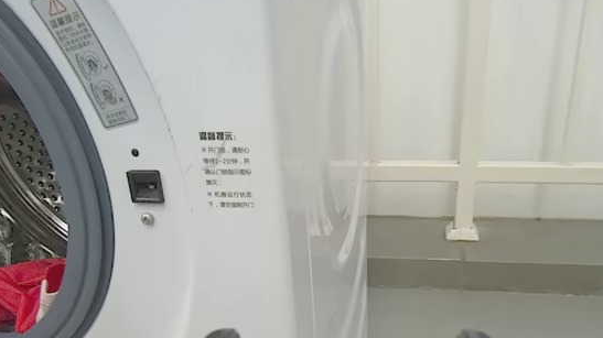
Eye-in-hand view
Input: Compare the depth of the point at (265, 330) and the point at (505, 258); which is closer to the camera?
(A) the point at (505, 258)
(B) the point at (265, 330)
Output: B
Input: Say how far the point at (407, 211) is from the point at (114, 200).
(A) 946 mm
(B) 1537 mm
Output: A
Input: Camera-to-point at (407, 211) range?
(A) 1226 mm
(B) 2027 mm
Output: A
